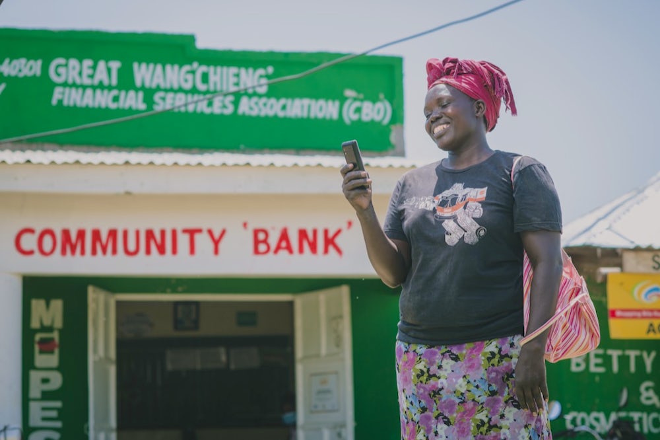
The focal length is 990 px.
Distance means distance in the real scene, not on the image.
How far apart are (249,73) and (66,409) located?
386cm

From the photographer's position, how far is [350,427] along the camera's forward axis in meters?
9.42

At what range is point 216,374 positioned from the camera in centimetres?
1422

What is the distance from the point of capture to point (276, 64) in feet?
34.2

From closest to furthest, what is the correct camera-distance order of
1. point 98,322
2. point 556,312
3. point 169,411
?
point 556,312
point 98,322
point 169,411

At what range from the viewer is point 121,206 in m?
8.22

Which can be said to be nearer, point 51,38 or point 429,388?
point 429,388

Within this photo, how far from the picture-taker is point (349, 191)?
9.19 ft

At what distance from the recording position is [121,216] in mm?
8219

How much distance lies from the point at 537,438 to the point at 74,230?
608cm

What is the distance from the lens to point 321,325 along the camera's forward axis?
988 centimetres

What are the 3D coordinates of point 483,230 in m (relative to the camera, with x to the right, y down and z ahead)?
(0.43, 0.03, 2.77)

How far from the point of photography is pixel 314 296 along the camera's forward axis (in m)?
10.0

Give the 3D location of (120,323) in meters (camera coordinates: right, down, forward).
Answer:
(-2.73, 1.34, 12.88)

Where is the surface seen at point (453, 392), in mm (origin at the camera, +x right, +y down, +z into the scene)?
(344, 480, 2754)

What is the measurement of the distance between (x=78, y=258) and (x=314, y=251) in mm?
1949

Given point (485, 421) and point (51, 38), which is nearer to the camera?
point (485, 421)

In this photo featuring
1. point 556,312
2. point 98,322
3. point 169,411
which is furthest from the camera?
point 169,411

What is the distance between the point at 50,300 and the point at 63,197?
6.28 ft

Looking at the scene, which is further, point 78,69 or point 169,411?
point 169,411

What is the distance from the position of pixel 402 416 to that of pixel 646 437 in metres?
7.72

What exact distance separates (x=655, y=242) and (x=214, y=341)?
681 centimetres

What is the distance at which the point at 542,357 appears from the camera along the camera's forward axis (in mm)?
2648
